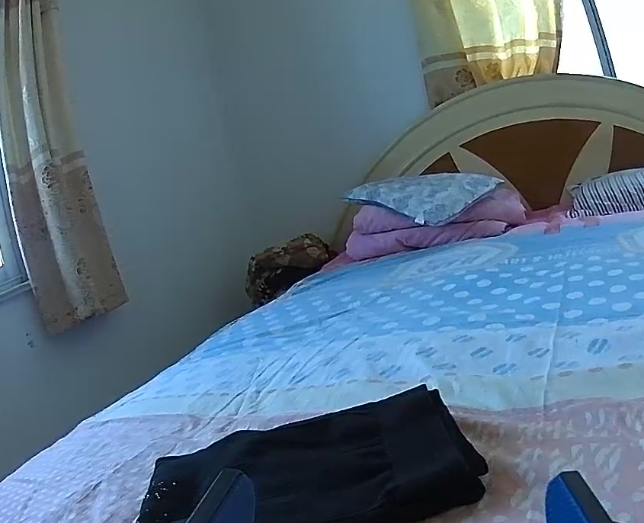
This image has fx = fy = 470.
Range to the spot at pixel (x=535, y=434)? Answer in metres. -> ~0.35 m.
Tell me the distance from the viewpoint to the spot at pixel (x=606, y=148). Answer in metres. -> ~1.52 m.
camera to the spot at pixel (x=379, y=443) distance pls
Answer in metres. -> ~0.37 m.
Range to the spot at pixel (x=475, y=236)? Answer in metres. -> ~1.39 m.
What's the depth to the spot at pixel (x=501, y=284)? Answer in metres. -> ~0.84 m.
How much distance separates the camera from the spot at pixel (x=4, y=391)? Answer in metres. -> ~1.25 m.
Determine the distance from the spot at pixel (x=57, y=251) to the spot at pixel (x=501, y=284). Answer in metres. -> ~1.35 m.
